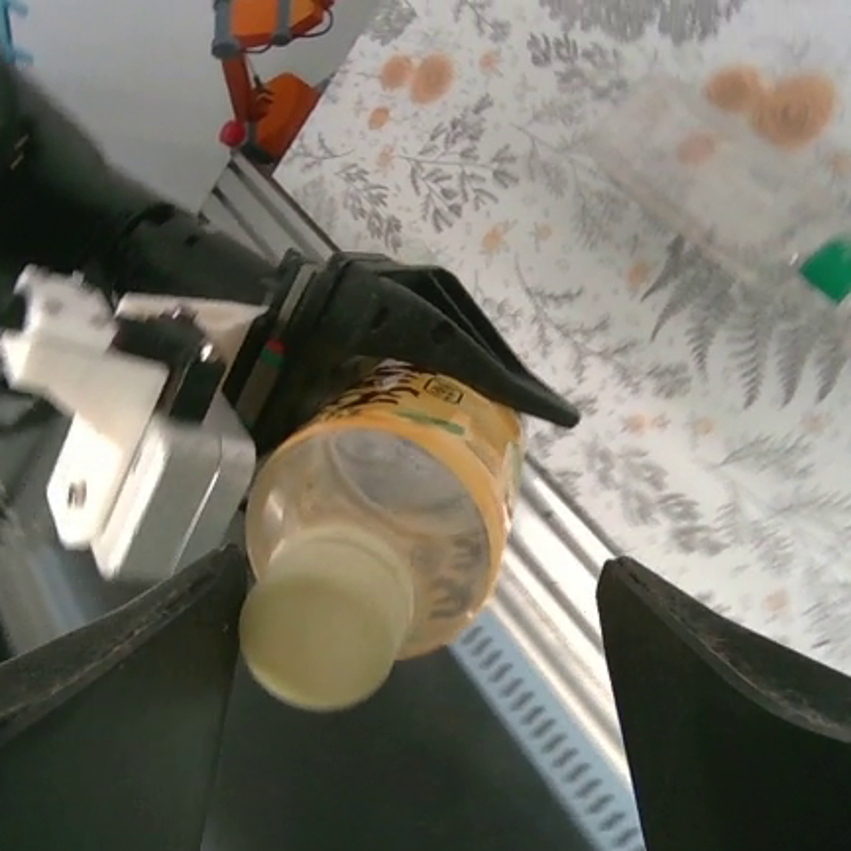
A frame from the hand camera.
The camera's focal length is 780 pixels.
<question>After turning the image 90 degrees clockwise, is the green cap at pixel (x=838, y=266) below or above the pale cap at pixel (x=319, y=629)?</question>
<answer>below</answer>
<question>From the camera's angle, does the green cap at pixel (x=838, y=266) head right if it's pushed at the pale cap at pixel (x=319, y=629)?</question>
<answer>no</answer>
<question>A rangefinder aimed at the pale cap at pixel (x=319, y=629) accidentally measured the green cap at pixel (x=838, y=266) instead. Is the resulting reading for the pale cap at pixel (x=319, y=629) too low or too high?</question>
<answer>too high</answer>
